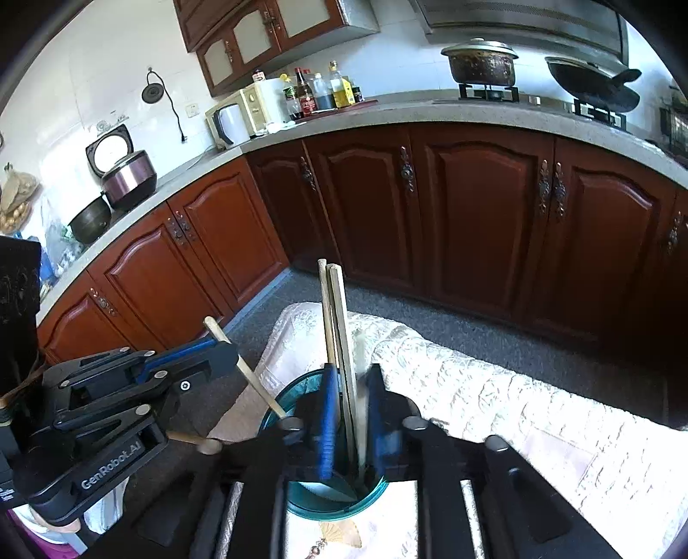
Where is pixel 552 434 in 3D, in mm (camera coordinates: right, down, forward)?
(222, 136, 195)

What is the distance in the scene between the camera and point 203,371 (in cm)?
12.1

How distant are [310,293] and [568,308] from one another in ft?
3.808

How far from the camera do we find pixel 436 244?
829 millimetres

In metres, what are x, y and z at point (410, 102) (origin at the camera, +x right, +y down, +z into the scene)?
(0.229, -0.730, 0.722)

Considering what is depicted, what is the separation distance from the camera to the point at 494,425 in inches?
9.27

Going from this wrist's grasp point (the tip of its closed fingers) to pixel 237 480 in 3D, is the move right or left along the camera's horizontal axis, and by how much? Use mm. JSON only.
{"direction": "left", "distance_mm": 32}

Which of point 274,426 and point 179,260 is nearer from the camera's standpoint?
point 274,426

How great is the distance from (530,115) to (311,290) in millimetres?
1218

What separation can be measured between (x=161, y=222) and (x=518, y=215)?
122.0 cm

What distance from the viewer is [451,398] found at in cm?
26.8

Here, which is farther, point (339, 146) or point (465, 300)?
point (465, 300)

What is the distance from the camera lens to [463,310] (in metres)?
0.966

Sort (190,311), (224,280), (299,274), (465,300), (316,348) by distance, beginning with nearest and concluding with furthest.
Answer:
(316,348), (465,300), (190,311), (224,280), (299,274)

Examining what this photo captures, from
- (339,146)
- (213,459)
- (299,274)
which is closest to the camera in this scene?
(213,459)

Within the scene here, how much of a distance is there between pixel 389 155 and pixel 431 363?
65.2 centimetres

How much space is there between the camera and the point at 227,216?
1.062m

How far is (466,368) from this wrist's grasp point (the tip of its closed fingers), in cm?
19.7

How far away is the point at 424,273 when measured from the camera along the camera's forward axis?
3.127 ft

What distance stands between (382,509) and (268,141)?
1.144 metres

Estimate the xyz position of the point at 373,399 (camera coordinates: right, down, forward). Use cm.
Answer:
(1.0, 3.4, 9.2)

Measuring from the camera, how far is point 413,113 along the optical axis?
0.541 meters

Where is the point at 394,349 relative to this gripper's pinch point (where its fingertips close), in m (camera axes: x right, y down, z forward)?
(0.058, 0.016, 0.188)

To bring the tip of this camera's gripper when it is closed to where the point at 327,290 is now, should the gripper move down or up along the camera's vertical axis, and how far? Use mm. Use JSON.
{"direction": "up", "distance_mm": 47}

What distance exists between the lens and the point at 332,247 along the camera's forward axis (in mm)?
1156

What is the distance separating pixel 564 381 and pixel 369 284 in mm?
925

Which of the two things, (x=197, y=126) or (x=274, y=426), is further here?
(x=197, y=126)
